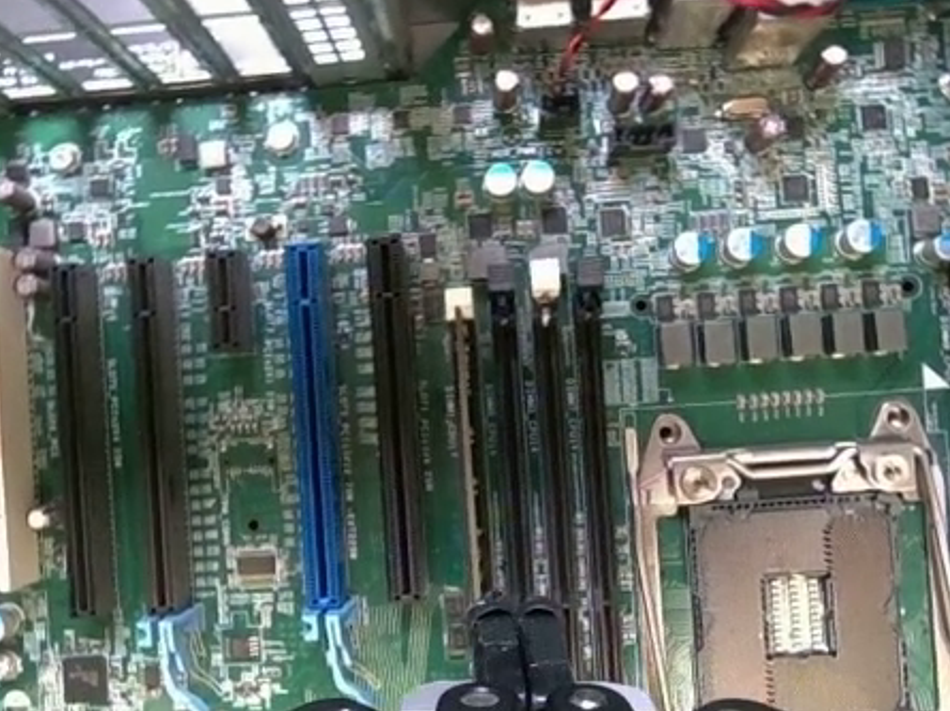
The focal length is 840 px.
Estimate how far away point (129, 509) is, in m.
0.22
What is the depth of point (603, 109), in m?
0.21
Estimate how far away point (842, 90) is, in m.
0.21
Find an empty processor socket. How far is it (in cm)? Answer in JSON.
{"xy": [797, 601], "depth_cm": 20.7}
